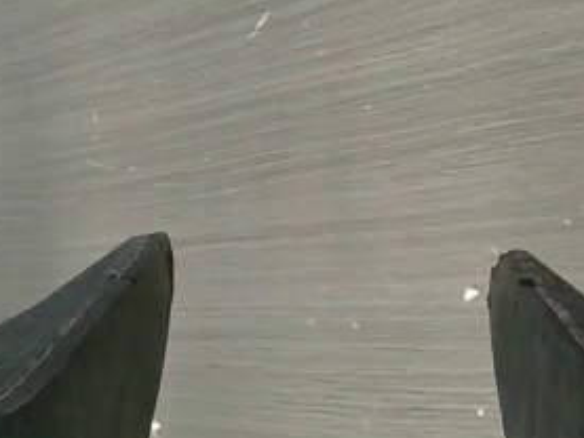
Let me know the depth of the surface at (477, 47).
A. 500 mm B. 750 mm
A.
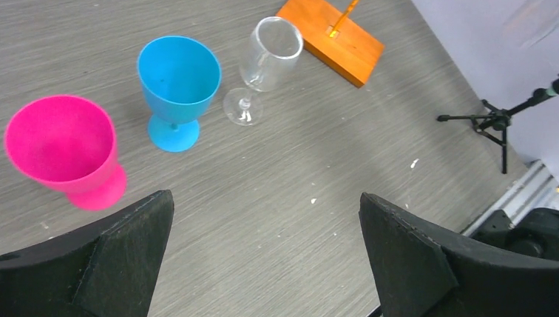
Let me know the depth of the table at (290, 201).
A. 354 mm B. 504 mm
B.
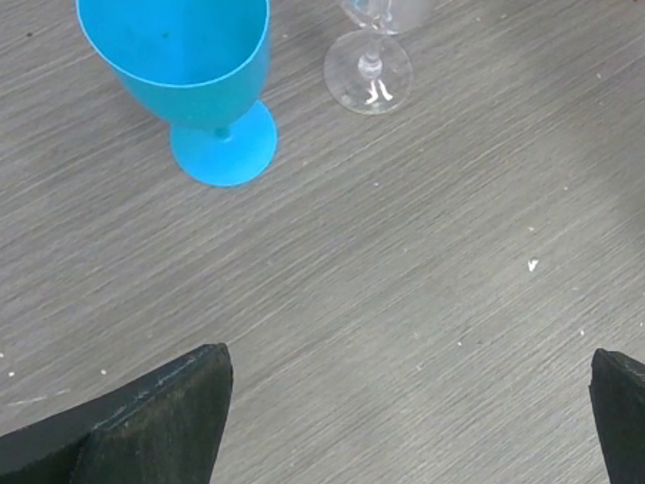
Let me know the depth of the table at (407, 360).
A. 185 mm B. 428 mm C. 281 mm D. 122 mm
B.
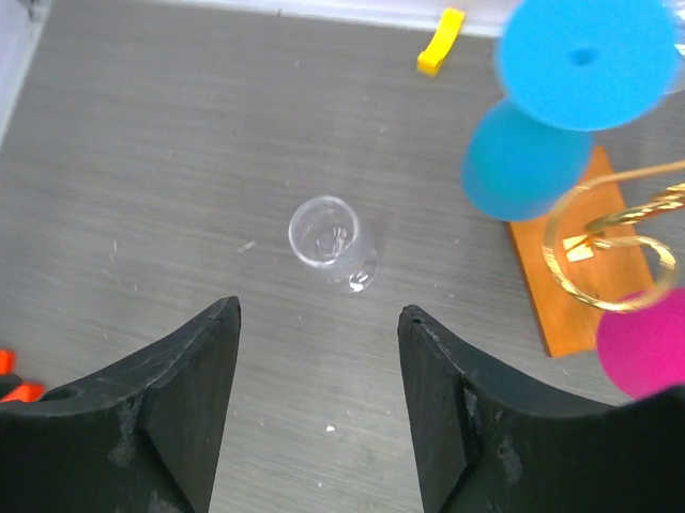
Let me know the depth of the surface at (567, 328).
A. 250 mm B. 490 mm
B.
